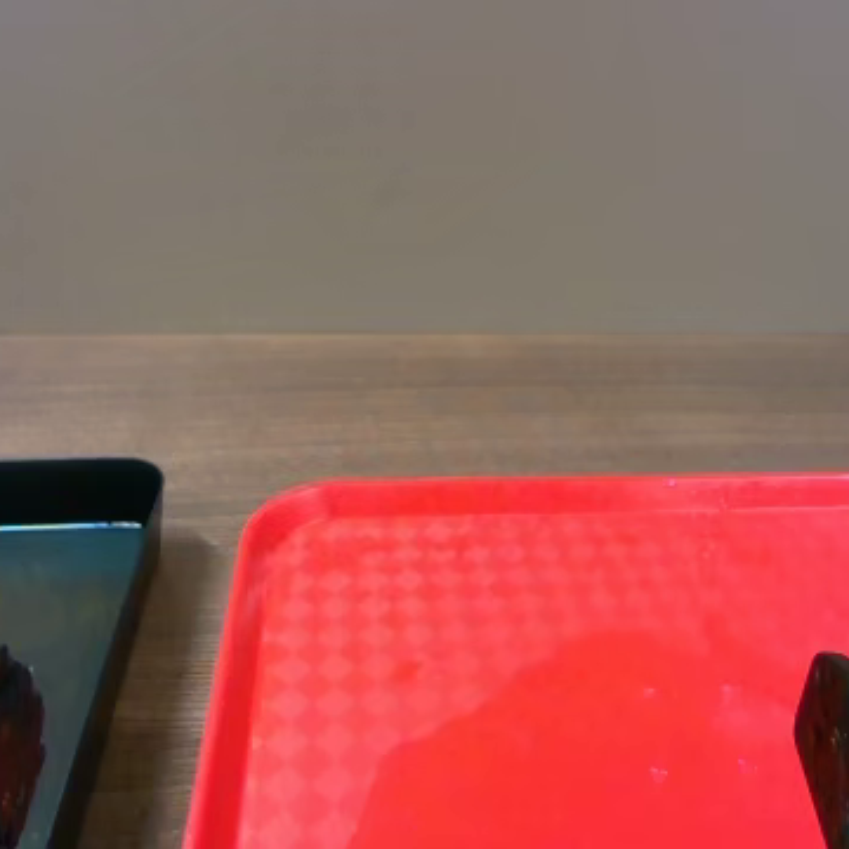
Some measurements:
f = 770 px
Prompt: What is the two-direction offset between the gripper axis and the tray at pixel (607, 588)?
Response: right 8.8 centimeters and down 15.4 centimeters

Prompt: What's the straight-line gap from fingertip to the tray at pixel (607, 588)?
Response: approximately 28.1 centimeters

